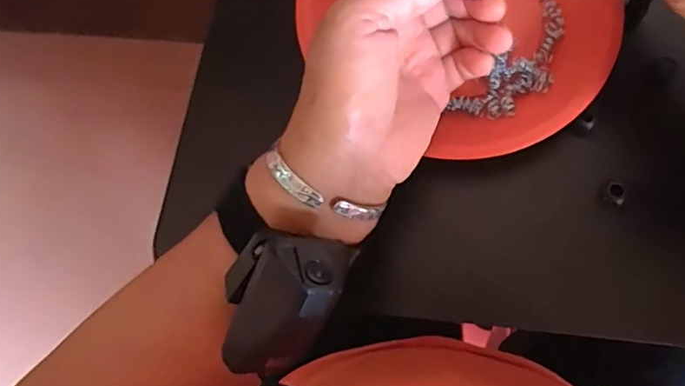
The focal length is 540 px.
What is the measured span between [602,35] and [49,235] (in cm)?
132.5

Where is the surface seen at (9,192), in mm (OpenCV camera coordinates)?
(-682, -12, 1342)

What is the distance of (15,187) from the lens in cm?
134.2

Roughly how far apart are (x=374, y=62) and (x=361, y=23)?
1.8 cm

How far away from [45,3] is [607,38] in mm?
1488

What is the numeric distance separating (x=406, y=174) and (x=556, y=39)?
0.14 m

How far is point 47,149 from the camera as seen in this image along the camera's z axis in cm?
134.2

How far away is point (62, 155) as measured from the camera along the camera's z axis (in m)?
1.35

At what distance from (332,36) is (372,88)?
2.7cm

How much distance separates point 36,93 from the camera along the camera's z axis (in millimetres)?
1317

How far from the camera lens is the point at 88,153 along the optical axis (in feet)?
4.49

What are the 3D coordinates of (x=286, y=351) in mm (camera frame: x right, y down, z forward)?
(-20, 67, 251)

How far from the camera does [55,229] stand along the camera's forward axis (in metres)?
1.37

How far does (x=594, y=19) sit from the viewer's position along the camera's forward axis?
1.005ft

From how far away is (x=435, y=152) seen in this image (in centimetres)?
30.2

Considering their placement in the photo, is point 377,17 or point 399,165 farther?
point 399,165

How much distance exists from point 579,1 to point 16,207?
4.350 ft

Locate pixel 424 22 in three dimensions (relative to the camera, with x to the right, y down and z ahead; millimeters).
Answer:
(46, -93, 285)

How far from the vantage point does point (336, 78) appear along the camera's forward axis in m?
0.23

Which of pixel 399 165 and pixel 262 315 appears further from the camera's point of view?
pixel 399 165
